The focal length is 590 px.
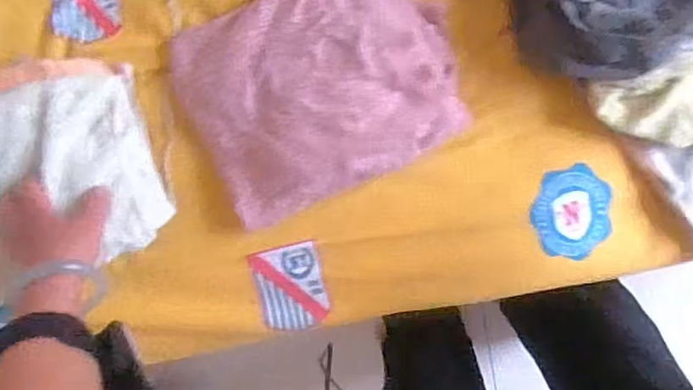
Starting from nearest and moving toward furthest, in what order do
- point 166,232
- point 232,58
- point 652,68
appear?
point 652,68 → point 232,58 → point 166,232

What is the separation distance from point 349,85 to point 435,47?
0.088 meters

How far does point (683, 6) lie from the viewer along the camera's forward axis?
0.475m

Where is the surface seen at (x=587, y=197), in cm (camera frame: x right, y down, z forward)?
(23.6, 0.3, 57.2)

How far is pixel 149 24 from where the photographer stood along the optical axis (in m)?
0.598

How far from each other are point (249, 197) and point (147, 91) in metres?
0.152

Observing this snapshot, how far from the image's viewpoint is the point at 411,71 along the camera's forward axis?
1.754 feet

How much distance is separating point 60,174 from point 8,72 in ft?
0.341

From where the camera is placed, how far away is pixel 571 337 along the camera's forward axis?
732mm

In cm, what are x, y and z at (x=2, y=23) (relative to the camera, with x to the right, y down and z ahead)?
(-33.5, -16.8, 59.3)

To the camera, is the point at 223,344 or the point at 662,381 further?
the point at 223,344

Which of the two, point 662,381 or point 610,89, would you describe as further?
point 662,381

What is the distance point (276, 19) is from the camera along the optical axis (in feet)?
1.816

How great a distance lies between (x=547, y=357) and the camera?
818 millimetres

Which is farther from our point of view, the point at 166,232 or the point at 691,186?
the point at 166,232

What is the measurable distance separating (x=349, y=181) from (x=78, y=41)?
307mm

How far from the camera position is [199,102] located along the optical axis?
22.63 inches

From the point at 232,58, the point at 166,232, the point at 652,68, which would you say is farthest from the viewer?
the point at 166,232

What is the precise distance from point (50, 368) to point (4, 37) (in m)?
0.359

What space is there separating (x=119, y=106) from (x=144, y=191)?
8.2cm

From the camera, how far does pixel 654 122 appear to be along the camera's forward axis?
530 millimetres

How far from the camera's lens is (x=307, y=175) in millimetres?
549

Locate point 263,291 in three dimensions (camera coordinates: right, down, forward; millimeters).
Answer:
(-85, 98, 616)
